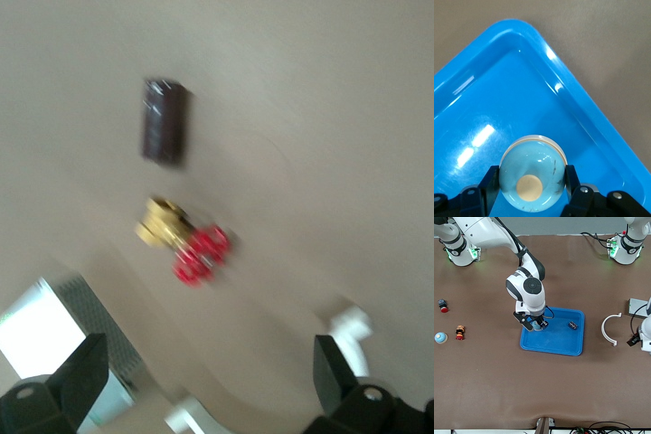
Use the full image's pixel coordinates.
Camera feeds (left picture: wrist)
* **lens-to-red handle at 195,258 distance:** 26.1 centimeters.
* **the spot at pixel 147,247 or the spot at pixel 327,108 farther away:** The spot at pixel 147,247.
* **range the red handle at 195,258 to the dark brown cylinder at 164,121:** 10.9 centimeters.
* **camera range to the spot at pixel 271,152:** 27.2 centimeters.
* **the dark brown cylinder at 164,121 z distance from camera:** 27.5 centimeters.
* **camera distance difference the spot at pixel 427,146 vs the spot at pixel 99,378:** 9.3 centimeters.
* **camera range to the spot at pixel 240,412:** 31.4 centimeters.
